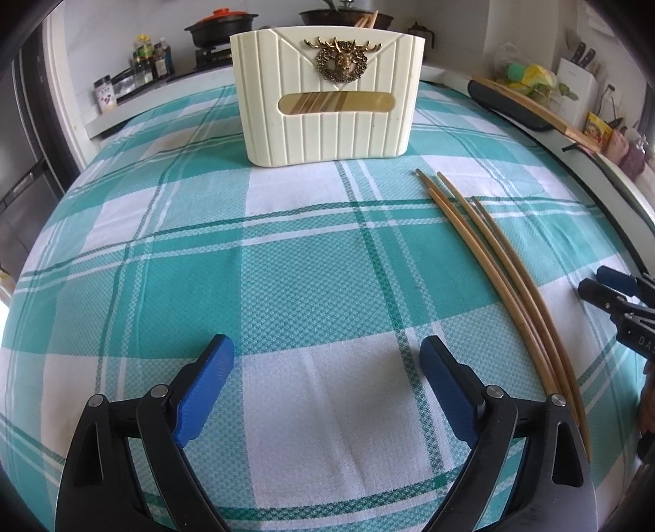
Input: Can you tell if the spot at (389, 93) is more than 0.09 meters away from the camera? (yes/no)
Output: yes
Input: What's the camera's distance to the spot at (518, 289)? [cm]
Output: 13.2 centimeters
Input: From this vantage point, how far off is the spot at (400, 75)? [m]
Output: 0.154 meters
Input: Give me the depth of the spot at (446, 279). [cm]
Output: 13.9 centimeters
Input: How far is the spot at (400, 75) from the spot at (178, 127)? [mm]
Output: 349 millimeters
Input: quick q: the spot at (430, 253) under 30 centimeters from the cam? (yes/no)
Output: yes
